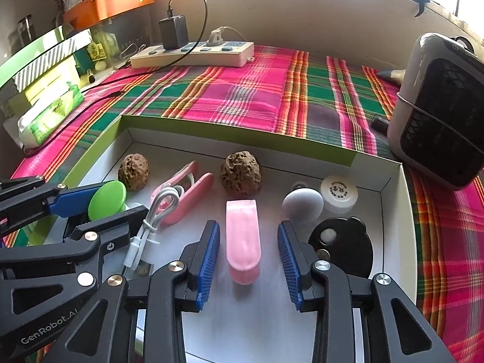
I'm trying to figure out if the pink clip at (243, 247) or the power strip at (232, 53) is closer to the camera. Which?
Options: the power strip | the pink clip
the pink clip
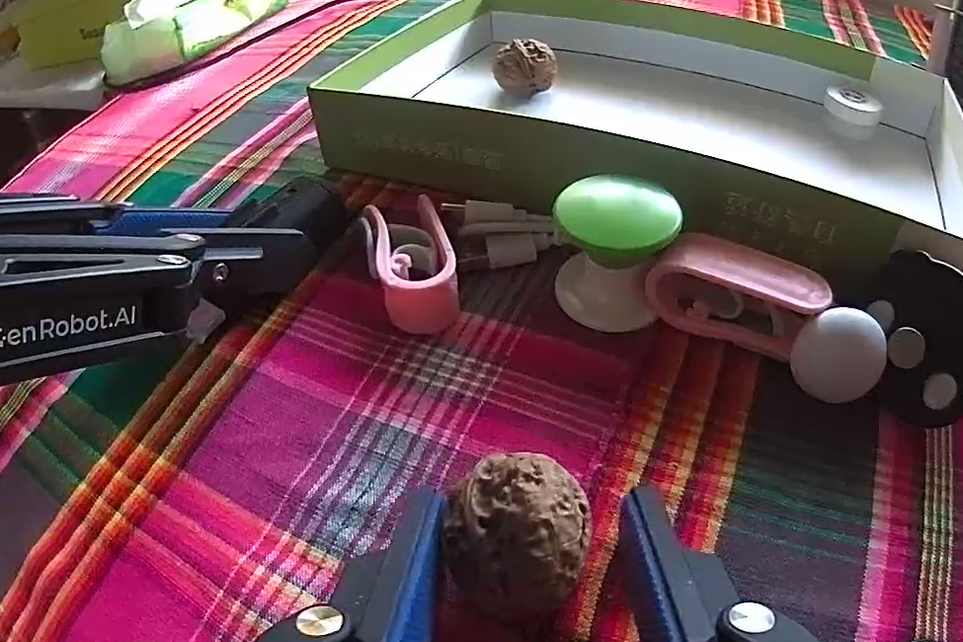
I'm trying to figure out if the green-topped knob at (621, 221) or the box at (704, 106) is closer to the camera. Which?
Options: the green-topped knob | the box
the green-topped knob
